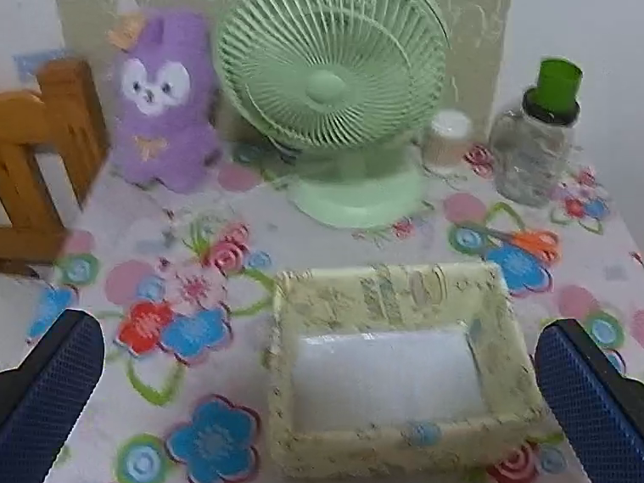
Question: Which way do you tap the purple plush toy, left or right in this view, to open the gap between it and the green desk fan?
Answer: Left.

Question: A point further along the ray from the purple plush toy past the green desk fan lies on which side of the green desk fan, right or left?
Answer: Right.

